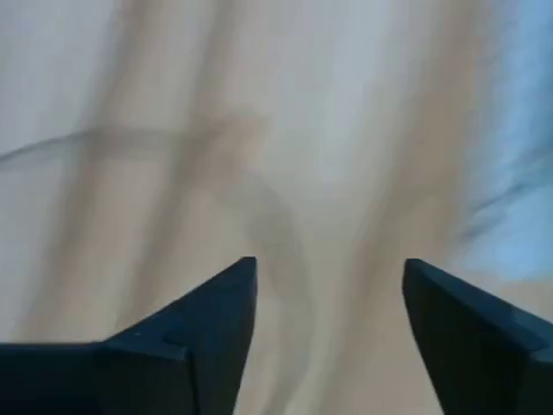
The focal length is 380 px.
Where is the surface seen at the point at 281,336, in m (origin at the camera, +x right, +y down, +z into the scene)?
(0.003, 0.067, 0.195)

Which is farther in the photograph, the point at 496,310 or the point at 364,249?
the point at 364,249

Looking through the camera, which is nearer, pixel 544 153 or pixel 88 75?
pixel 544 153

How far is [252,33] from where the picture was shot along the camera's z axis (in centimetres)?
19.3

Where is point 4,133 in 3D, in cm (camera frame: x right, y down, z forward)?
(-14.4, -3.9, 20.6)

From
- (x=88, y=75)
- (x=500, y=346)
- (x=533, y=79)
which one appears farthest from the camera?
(x=88, y=75)

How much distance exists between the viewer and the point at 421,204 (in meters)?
0.187

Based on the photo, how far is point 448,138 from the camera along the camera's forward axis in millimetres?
186

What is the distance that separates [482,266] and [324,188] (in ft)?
0.298

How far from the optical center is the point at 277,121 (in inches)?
7.60

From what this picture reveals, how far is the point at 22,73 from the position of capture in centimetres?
20.5

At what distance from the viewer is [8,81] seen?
0.675 ft

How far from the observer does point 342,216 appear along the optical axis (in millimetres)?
191

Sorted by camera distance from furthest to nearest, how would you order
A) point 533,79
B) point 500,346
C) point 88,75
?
point 88,75
point 533,79
point 500,346

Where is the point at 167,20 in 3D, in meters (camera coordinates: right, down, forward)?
(-0.056, -0.097, 0.197)

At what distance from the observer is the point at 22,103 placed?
0.673 feet

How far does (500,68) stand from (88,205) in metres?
0.224

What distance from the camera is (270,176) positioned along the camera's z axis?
0.194m

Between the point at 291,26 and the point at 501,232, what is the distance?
150 millimetres

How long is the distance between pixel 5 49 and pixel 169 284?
0.497 feet

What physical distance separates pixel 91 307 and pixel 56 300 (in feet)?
0.064

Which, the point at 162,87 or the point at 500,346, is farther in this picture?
the point at 162,87
